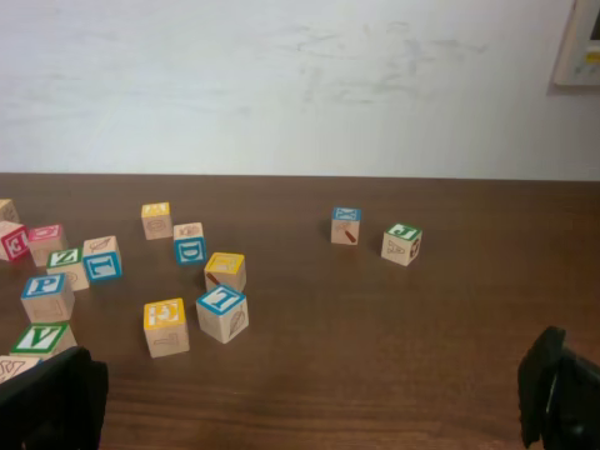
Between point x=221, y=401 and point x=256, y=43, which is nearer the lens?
Point x=221, y=401
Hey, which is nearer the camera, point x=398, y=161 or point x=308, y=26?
Point x=308, y=26
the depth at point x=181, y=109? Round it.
0.59 meters
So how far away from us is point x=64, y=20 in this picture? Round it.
0.53 meters
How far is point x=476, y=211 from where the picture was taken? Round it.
0.54 meters
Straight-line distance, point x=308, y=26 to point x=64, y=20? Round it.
0.33 meters
